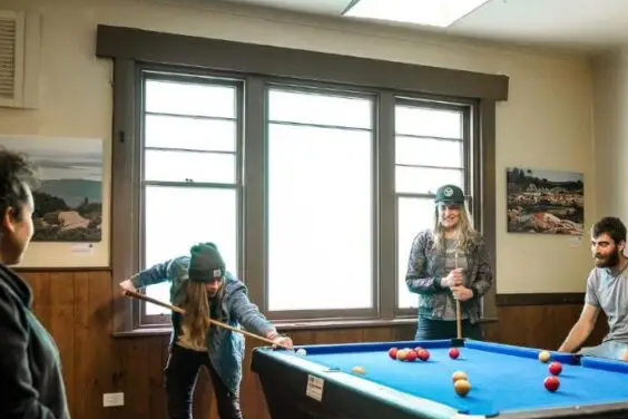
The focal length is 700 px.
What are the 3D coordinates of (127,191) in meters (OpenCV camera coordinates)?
(-1.04, -0.10, 4.14)

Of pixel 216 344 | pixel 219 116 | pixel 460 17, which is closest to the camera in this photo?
pixel 460 17

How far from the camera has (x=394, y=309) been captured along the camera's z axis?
15.2 feet

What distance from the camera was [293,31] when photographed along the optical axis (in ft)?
15.0

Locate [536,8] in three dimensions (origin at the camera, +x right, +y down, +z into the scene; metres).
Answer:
(1.37, -1.24, 4.27)

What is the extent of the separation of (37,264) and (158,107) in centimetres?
114

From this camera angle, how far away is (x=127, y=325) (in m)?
4.05

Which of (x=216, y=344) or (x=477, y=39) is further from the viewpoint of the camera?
(x=477, y=39)

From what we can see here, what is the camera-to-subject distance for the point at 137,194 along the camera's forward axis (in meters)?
4.22

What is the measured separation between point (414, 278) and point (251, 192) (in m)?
1.13

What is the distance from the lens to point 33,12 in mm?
4123

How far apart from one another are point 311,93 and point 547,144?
1.80 metres

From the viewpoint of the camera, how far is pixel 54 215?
4.00 m

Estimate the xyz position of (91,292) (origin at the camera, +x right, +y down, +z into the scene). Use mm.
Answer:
(-1208, 464, 4019)

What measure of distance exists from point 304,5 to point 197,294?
6.21 ft

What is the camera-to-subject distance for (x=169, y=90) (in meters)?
4.40

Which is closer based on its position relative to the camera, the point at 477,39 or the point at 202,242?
the point at 202,242

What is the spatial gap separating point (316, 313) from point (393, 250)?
672 mm

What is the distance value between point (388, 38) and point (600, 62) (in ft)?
5.58

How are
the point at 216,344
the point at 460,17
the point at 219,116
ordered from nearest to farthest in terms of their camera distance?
the point at 460,17 < the point at 216,344 < the point at 219,116

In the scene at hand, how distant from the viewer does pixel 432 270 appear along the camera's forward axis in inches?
160

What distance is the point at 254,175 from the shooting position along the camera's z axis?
4398 mm

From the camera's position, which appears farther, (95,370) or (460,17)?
(95,370)
